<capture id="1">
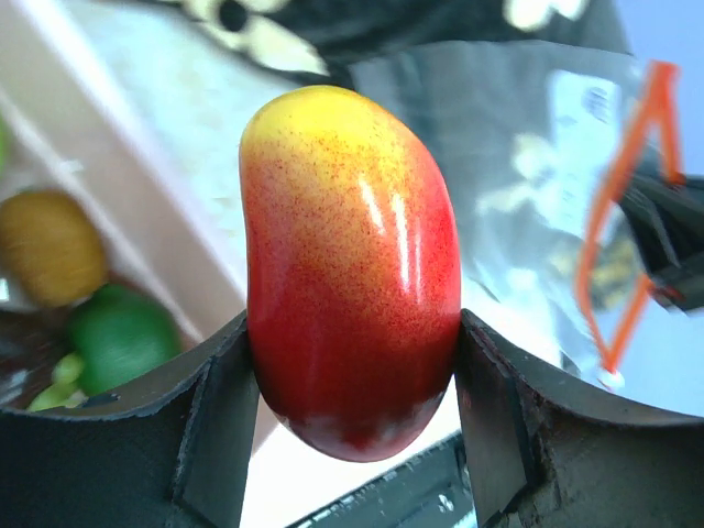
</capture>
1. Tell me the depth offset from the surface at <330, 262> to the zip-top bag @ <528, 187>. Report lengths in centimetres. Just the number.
37.6
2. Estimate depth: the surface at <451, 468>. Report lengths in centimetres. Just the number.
56.1
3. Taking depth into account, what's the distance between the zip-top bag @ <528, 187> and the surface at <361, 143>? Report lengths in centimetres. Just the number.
42.6
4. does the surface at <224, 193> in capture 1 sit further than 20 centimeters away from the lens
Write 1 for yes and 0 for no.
1
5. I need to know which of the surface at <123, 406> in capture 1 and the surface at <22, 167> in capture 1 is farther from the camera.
surface at <22, 167> in capture 1
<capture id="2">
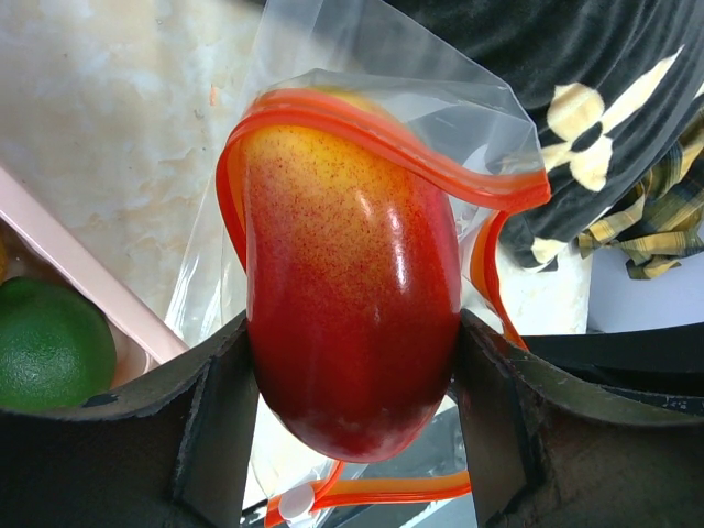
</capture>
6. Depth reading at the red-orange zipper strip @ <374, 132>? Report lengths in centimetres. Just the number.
9.6
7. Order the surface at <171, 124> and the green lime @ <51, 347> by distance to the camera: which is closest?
green lime @ <51, 347>
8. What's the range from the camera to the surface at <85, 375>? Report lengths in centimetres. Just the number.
23.8
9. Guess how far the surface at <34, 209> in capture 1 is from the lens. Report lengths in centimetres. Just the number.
24.3
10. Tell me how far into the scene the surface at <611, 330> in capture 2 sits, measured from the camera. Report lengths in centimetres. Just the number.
76.3
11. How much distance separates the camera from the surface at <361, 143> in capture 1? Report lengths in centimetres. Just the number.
9.7
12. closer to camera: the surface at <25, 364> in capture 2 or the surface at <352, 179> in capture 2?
surface at <352, 179> in capture 2
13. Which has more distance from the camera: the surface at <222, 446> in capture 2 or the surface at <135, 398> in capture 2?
surface at <222, 446> in capture 2
